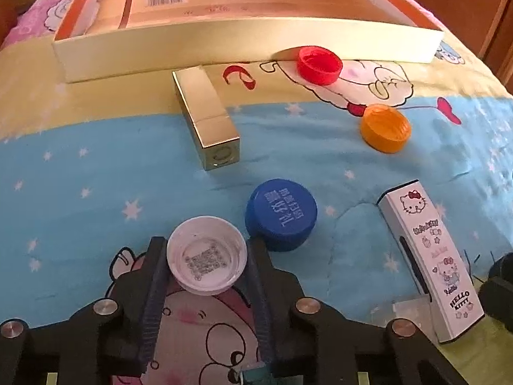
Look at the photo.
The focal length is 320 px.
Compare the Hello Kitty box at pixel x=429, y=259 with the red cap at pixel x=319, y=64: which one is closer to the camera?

The Hello Kitty box is closest.

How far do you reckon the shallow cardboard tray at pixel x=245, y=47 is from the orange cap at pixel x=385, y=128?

It's about 0.101 metres.

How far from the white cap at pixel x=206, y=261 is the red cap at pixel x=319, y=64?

Roughly 0.153 metres in a straight line.

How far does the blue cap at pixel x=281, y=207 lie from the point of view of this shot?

I'd say 0.124 metres.

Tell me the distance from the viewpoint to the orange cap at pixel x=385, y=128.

The orange cap at pixel x=385, y=128 sits about 0.157 metres away.

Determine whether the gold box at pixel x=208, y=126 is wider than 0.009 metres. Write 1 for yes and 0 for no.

1

